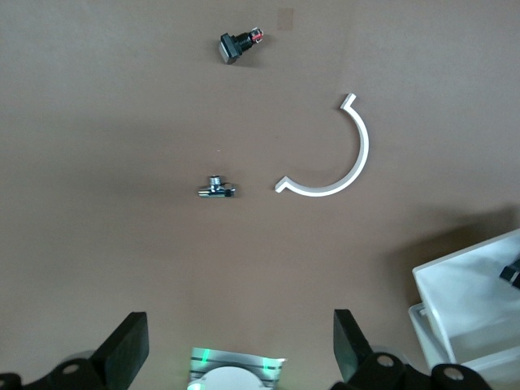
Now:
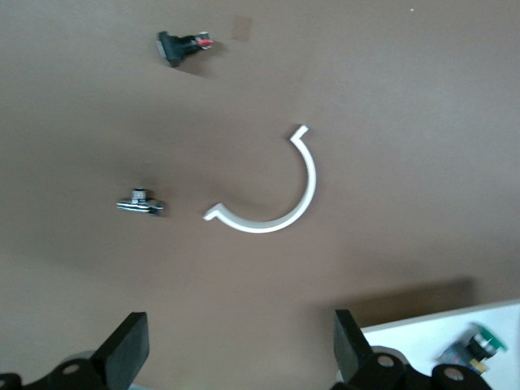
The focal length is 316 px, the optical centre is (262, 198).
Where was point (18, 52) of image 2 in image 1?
[97, 77]
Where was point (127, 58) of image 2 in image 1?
[189, 64]
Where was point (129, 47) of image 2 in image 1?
[190, 53]
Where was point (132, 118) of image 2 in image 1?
[199, 115]
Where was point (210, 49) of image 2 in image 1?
[261, 42]
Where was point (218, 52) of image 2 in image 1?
[268, 43]
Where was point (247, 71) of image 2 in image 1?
[295, 56]
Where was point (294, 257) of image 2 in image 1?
[356, 213]
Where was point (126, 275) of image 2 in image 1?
[210, 255]
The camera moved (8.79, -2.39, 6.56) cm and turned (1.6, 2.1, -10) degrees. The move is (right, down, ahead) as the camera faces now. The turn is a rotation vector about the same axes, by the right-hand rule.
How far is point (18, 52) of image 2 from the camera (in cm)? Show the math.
Same point in image 1: (97, 77)
Lens distortion: small
Without the rotation = (97, 77) rotated by (-1.6, -2.1, 10) degrees = (107, 57)
Shift in x = 107 - 18 = 89 px
Pixels from centre = 107 - 262 = -155 px
Depth = (focal length * move right - pixels from centre * move ahead) / shift = (316 * 8.79 - (-155) * 6.56) / 89 = (2777.64 - (-1016.8)) / 89 = 3794.44 / 89 = 42.6 cm
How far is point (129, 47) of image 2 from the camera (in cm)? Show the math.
Same point in image 1: (190, 53)
Lens distortion: small
Without the rotation = (190, 53) rotated by (-1.6, -2.1, 10) degrees = (204, 51)
Shift in x = 204 - 129 = 75 px
Pixels from centre = 204 - 262 = -58 px
Depth = (focal length * move right - pixels from centre * move ahead) / shift = (316 * 8.79 - (-58) * 6.56) / 75 = (2777.64 - (-380.48)) / 75 = 3158.12 / 75 = 42.1 cm
